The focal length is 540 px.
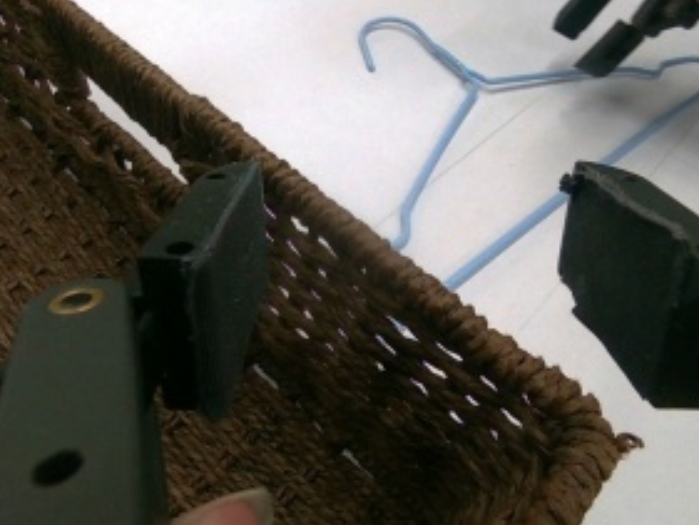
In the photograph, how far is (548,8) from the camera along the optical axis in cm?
44.2

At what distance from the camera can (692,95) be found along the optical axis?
39.0 cm

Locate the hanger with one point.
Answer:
(431, 165)

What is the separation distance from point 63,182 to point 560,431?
0.877ft

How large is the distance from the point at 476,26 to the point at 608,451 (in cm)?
38.4

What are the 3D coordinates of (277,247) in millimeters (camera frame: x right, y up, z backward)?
(-22, 5, -171)

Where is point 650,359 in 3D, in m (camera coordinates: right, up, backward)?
(0.048, -0.016, -0.084)

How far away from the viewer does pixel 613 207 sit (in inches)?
3.70

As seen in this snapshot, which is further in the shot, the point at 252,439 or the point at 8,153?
the point at 8,153

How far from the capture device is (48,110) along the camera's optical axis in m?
0.253

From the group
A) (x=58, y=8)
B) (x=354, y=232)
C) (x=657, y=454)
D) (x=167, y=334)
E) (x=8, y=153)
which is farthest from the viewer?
(x=8, y=153)

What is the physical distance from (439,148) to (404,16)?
0.146 meters

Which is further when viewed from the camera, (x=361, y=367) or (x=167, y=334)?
(x=361, y=367)

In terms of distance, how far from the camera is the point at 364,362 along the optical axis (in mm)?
164

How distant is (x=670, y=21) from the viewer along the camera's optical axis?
0.305 m

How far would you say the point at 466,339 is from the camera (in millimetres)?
123

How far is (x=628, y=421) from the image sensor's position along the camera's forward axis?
239 millimetres

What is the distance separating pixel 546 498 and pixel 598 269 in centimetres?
4.5
